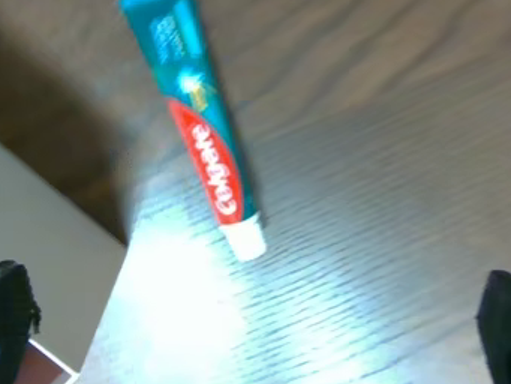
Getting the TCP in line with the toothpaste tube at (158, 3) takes 1.7 inches left and 1.2 inches up.
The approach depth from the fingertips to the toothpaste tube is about 6.3 inches.
